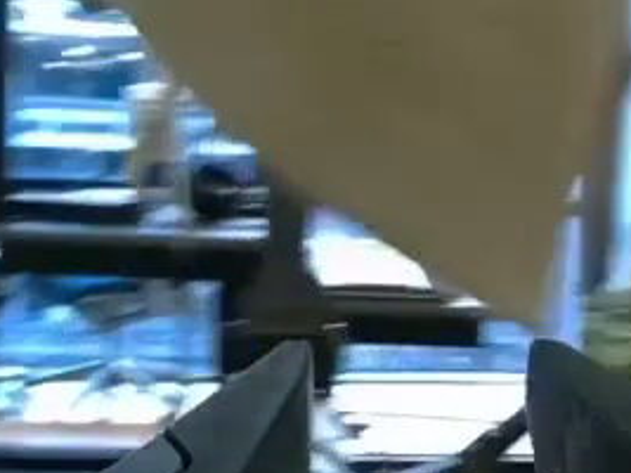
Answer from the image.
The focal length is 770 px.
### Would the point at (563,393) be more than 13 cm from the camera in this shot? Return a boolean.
false

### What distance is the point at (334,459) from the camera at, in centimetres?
The camera is 61.8 cm from the point at (334,459).

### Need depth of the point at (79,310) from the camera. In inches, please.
118.3 in from the camera.

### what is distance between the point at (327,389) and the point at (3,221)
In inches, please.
~24.7 in

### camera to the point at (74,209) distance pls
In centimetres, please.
105.1 cm, roughly.

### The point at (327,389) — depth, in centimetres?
58.2 cm, roughly.

